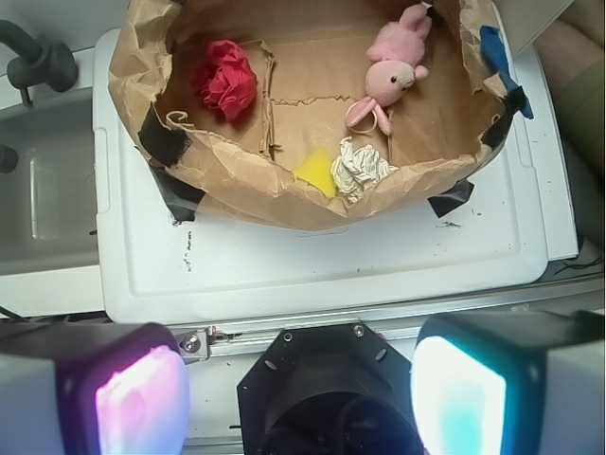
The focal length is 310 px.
Operator: Is the point at (229, 406) more distant from the camera than 0.6 meters? Answer in JSON.
Robot: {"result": false}
Operator: Need to know if the point at (285, 44) is further from the camera than the pink bunny at (395, 66). Answer in JSON.
Robot: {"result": true}
Operator: I'd like the distance from the camera to the point at (361, 300). Measure in m. Answer in JSON.
Robot: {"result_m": 0.270}
